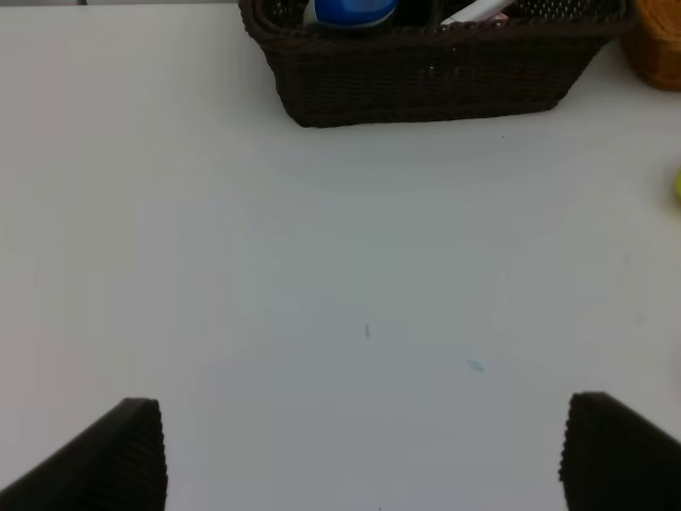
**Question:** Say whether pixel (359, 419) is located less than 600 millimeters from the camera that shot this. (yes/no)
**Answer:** Yes.

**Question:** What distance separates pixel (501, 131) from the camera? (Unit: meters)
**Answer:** 0.547 meters.

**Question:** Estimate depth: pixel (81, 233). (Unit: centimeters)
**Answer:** 46.4 centimeters.

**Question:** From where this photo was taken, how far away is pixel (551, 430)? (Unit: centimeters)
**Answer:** 40.0 centimeters.

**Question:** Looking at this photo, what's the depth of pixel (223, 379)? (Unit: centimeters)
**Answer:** 40.6 centimeters.

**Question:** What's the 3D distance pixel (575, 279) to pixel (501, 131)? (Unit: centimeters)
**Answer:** 15.1 centimeters.

